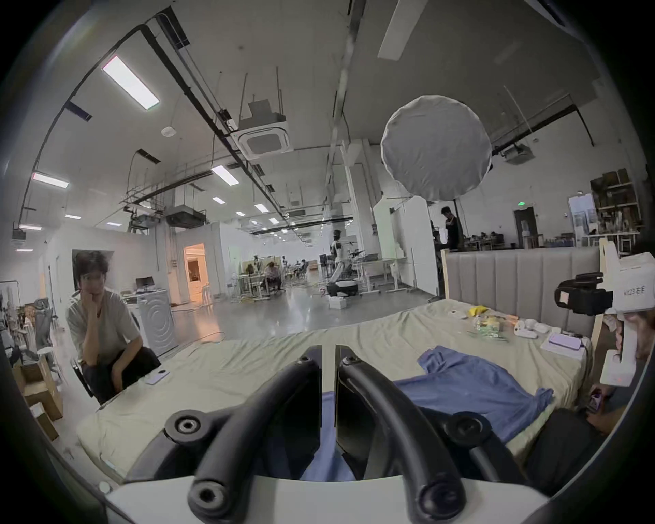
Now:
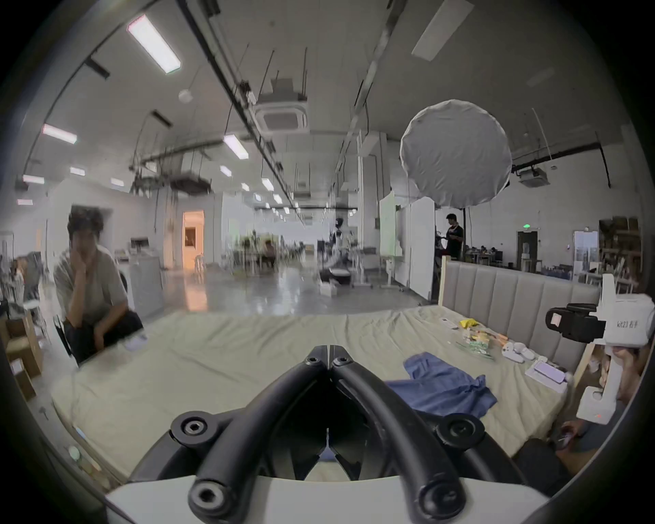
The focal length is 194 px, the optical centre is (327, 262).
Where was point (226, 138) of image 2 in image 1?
[214, 168]
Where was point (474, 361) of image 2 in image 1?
[487, 346]
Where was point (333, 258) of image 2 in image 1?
[337, 270]
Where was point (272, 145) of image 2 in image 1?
[259, 168]
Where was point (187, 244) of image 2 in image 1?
[192, 277]
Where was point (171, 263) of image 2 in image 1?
[178, 298]
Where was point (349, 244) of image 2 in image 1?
[351, 255]
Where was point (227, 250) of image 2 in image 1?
[232, 278]
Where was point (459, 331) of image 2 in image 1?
[469, 320]
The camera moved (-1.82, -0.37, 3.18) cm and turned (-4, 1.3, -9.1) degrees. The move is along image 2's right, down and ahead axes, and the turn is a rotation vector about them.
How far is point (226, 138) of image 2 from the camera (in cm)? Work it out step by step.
In image 1: (214, 168)
Lens distortion: too large to triangulate
Depth ~ 342.1 cm
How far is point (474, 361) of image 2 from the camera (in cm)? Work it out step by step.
In image 1: (487, 346)
Lens distortion: too large to triangulate
Depth ~ 57.7 cm
